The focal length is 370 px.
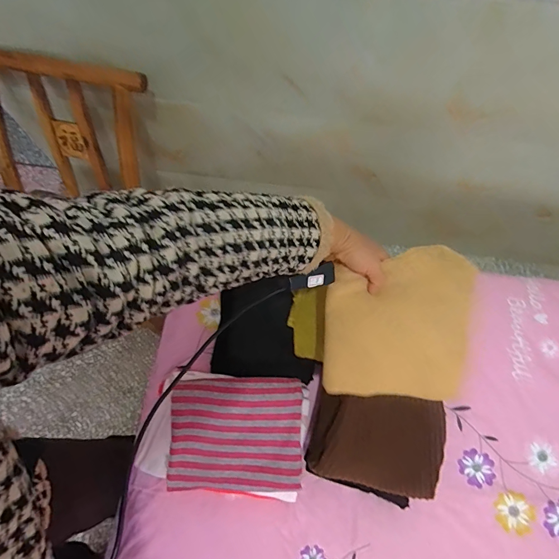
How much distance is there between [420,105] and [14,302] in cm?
91.6

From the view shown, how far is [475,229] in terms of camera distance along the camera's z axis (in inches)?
47.00

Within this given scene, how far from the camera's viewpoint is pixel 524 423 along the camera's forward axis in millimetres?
689

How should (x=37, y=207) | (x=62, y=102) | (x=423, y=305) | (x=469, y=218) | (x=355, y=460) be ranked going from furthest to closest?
(x=469, y=218)
(x=62, y=102)
(x=355, y=460)
(x=423, y=305)
(x=37, y=207)

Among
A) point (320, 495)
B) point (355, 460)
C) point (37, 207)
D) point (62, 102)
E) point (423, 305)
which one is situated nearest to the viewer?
point (37, 207)

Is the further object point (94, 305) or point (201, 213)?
point (201, 213)

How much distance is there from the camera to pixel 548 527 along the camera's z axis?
63.4 cm

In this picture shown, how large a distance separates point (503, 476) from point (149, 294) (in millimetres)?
715

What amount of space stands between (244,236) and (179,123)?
71.7 cm

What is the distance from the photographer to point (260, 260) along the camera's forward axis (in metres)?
0.370

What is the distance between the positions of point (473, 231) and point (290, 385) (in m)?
0.925

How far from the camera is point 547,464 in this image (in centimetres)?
67.0

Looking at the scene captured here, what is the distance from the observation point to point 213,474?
1.856 ft

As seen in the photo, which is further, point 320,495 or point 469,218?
point 469,218

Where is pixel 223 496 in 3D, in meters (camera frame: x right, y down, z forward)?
(-0.098, 0.378, 0.638)

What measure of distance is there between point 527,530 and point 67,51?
1458mm

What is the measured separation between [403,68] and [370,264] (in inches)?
21.57

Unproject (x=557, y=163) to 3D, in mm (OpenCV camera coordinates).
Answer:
(674, -280, 888)

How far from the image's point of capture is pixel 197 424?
576mm

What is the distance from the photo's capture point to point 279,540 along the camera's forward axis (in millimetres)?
626

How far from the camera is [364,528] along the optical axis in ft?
2.102

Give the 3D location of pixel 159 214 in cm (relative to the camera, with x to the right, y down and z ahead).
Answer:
(-9.2, -5.0, 28.1)

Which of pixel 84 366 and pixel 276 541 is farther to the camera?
pixel 84 366
